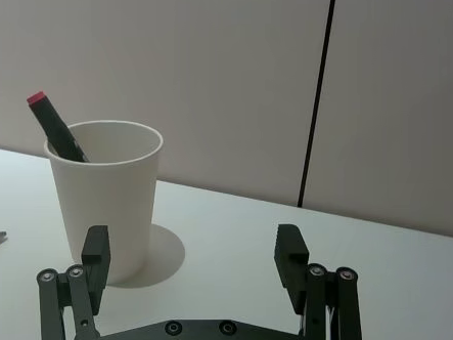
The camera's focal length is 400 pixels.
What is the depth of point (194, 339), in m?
0.111
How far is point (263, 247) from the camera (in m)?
0.374
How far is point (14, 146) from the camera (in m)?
0.571
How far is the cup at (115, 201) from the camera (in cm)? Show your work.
Actual size ≈ 7.2 cm
Edge pixels: (58, 193), (153, 207)
Size in the image = √((153 - 58)² + (207 - 193)²) = 96 px
Distance from the camera = focal length × actual size / size in the image = 400 × 7.2 / 96 = 30.0 cm
